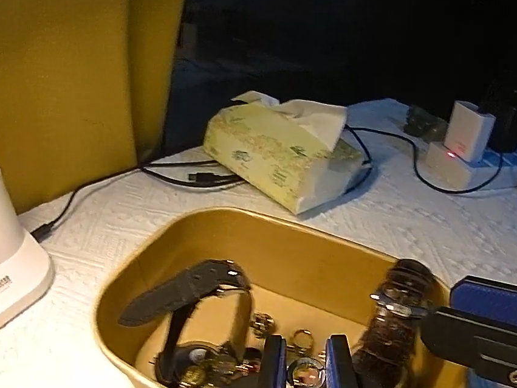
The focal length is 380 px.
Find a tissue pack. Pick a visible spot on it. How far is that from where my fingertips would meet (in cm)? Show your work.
Where the fingertips would meet: at (304, 344), depth ≈ 13.1 cm
Tissue pack: at (273, 145), depth ≈ 28.7 cm
Ahead = object depth - fingertip depth = 28.7 - 13.1 = 15.6 cm
Right of the fingertips ≈ -2.5 cm
Down from the fingertips ≈ -11.5 cm
Straight-line distance = sqrt(ahead^2 + right^2 + down^2) = sqrt(15.6^2 + (-2.5)^2 + (-11.5)^2) = 19.5 cm
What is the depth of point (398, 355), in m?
0.149
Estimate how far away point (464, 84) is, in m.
0.819
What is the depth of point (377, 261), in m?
0.197
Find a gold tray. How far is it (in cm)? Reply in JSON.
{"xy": [313, 279], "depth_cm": 21.9}
